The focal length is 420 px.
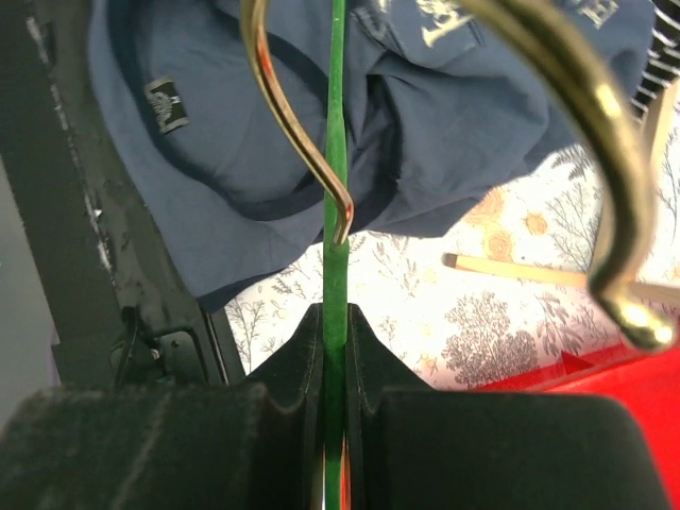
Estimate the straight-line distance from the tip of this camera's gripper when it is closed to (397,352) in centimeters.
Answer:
23.0

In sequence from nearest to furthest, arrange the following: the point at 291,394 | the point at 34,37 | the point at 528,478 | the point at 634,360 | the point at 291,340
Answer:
the point at 528,478, the point at 291,394, the point at 291,340, the point at 634,360, the point at 34,37

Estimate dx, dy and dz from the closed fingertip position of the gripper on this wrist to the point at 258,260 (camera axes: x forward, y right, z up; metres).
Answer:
(0.169, -0.061, 0.018)

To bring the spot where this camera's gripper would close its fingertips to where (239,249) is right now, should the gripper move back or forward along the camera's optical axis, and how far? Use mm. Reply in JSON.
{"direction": "forward", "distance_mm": 170}

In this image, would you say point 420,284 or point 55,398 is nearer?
point 55,398

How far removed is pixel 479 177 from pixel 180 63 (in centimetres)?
25.0

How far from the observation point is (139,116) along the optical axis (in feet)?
1.09

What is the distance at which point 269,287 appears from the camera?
1.158 feet

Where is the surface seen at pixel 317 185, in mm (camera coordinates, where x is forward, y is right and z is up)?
(307, -17, 55)

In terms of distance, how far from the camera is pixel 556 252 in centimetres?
37.0

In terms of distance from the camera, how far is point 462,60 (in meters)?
0.27

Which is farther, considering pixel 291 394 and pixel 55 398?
pixel 291 394

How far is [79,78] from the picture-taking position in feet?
1.09

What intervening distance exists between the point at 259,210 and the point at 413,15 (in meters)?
0.17

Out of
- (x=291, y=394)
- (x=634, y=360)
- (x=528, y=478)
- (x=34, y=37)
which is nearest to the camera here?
(x=528, y=478)

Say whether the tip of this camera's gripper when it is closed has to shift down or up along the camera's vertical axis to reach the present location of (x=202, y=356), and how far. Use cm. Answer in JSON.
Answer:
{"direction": "down", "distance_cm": 6.2}

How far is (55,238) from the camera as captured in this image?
1.106ft

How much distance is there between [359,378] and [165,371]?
313mm

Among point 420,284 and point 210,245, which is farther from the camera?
point 420,284

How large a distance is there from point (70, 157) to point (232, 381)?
226 millimetres

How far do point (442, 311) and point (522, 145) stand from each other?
0.15 m

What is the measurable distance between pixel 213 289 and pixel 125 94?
171 millimetres

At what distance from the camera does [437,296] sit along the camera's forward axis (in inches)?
14.34

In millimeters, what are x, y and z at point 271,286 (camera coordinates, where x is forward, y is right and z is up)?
(353, -58, -22)

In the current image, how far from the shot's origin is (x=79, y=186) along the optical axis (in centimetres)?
33.6

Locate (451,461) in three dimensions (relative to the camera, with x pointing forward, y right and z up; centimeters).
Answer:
(3.1, 0.8, -1.5)

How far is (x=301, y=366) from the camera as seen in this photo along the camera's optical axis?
0.291 feet
